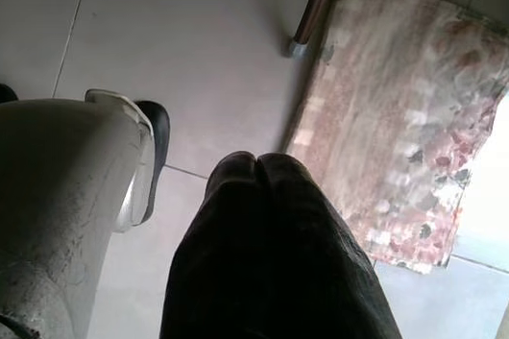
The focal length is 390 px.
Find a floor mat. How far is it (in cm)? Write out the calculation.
Position in the image: (410, 122)
Endpoints: (305, 95), (478, 154)
Size in pixels = √((478 − 305)² + (154 − 95)²) = 183 px
Physical size ≈ 31.1 cm
Depth = focal length × physical size / size in pixels = 390 × 31.1 / 183 = 66.3 cm
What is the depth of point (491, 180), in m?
0.655
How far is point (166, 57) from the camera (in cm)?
61.5
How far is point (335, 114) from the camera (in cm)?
63.0
